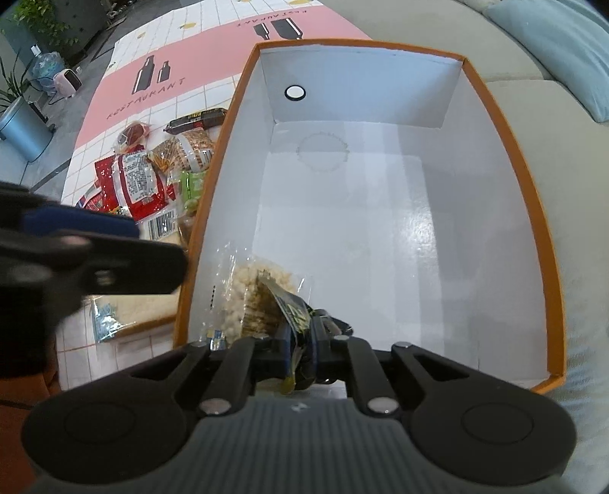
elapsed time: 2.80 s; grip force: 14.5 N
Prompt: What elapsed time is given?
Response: The elapsed time is 2.80 s.

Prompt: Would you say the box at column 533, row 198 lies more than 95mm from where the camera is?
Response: yep

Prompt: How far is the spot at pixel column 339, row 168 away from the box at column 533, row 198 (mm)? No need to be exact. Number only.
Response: 195

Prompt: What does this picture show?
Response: A black gripper reaches into a white, orange-rimmed box holding packaged items, with more packets on a tiled-pattern surface to the left and a pale sofa to the right.

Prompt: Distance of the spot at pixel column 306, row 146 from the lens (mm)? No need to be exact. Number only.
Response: 303

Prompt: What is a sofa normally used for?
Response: Sitting or lounging on

